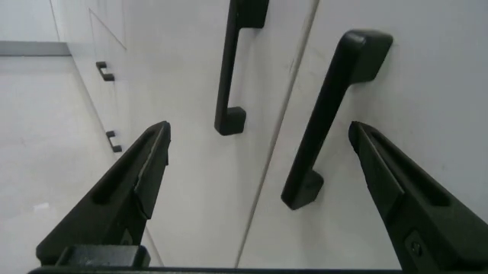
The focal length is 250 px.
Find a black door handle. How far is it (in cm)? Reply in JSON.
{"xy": [363, 46], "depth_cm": 10.5}
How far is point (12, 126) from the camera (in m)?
1.02
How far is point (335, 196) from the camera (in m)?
0.16
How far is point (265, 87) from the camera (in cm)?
18.8
